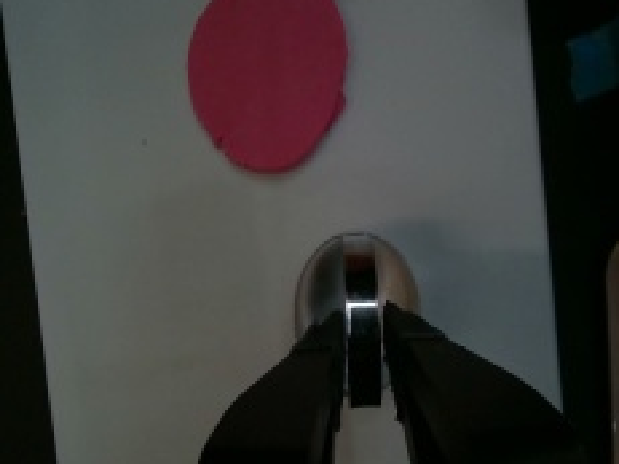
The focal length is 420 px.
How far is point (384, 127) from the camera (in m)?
0.210
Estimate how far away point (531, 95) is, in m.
0.207
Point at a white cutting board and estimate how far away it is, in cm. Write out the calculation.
Location: (111, 291)
Opposite edges: (31, 230), (539, 167)
Apparent size = sqrt((539 - 31)^2 + (230 - 167)^2) = 512 px
True size ≈ 26.6 cm
Depth = focal length * true size / apparent size = 420 * 26.6 / 512 = 21.8 cm
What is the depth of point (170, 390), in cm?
22.0
